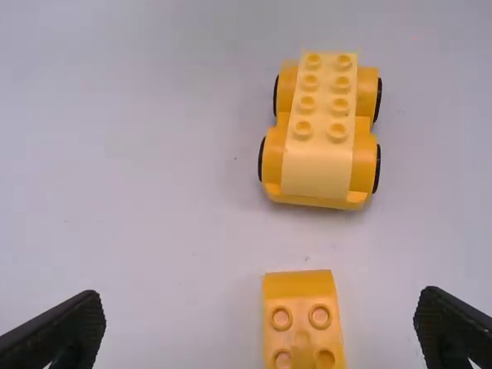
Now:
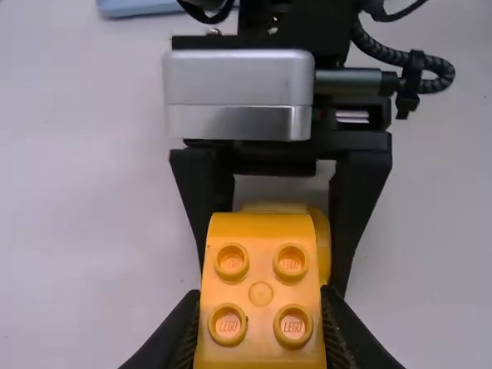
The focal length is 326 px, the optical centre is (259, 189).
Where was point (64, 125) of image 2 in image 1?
[79, 50]
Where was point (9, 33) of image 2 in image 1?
out of view
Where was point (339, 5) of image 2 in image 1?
moved
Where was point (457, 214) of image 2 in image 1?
[481, 70]
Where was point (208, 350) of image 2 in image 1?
moved
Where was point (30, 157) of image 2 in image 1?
[54, 82]
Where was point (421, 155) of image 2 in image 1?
[440, 26]
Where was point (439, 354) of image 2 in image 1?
[480, 178]
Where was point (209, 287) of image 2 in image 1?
moved
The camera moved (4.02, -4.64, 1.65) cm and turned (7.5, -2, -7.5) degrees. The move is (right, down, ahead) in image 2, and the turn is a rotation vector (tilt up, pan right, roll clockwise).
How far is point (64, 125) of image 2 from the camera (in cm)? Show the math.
Match in image 1: (79, 50)
Lens distortion: small
Without the rotation = (79, 50) rotated by (-7.5, 2, 7.5) degrees = (117, 80)
Disparity in x = 117 - 64 = 53 px
Pixels from centre = 117 - 259 = -142 px
Depth = (focal length · move right - pixels from centre · move ahead) / disparity = (326 · 4.02 - (-142) · 1.65) / 53 = (1310.52 - (-234.3)) / 53 = 1544.82 / 53 = 29.1 cm
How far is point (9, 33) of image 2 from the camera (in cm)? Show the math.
Match in image 1: out of view, so can't triangulate
Depth by eye ≈ 40.9 cm
